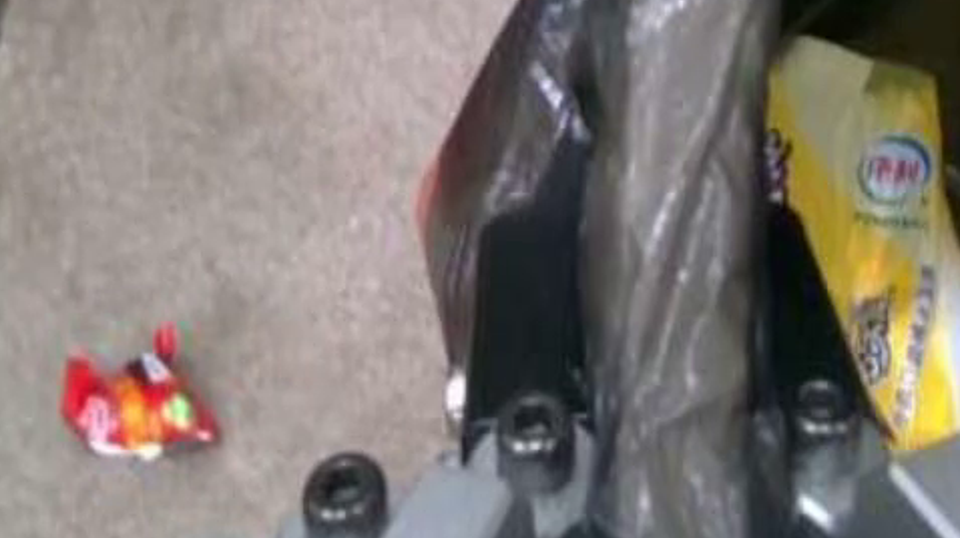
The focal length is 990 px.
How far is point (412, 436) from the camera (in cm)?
43.3
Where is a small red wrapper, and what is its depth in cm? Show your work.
Position in the image: (139, 412)
Edge pixels: (70, 424), (185, 386)
Apparent size = sqrt((185 - 70)^2 + (424 - 386)^2) = 121 px
True size ≈ 4.9 cm
Distance = focal length * true size / apparent size = 990 * 4.9 / 121 = 40.1 cm
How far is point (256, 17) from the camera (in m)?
0.575
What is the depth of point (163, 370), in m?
0.427
